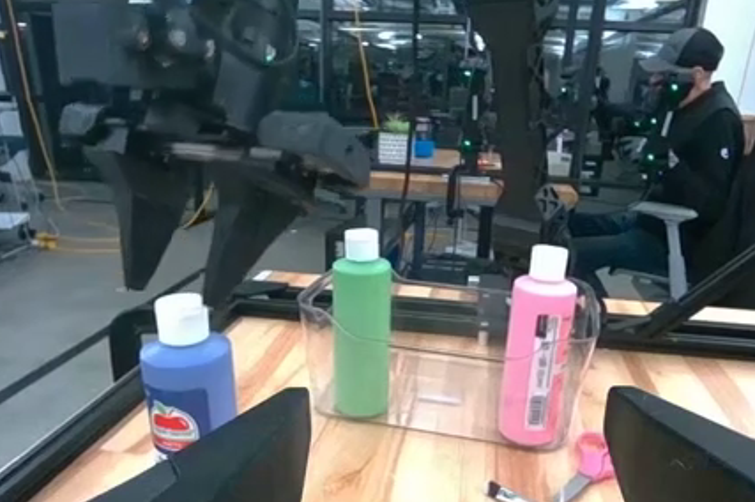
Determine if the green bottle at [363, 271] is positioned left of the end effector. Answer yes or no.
Yes
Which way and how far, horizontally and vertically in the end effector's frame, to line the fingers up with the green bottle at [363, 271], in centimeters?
5.4 centimeters to the left, 7.1 centimeters down
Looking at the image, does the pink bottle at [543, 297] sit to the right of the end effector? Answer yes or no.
Yes
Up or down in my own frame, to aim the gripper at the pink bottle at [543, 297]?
Down
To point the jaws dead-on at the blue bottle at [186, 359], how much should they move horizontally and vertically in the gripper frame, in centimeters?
13.6 centimeters to the left, 7.5 centimeters down
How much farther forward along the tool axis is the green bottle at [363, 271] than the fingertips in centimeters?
35.0 centimeters
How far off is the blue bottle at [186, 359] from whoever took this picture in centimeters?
31.1 centimeters
